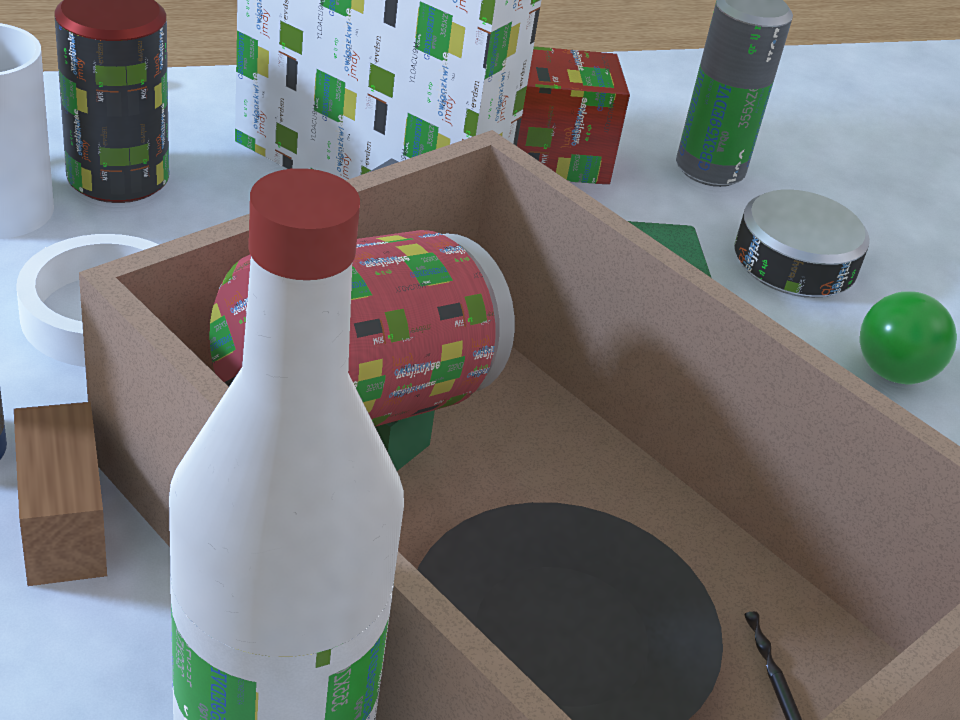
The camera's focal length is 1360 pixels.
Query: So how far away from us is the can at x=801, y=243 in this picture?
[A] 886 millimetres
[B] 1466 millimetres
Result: A
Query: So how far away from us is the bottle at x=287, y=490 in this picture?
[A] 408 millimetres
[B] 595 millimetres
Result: A
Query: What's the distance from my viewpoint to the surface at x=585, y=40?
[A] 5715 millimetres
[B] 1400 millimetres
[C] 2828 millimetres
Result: C
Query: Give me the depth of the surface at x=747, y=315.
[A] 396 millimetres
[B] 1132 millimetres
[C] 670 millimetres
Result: C
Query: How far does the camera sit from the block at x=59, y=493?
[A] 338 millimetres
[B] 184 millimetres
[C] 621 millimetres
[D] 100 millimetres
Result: C
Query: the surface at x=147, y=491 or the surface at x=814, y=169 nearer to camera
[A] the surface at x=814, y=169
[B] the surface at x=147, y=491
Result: B
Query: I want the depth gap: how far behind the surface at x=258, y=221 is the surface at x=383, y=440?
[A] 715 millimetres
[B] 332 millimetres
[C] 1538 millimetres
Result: B
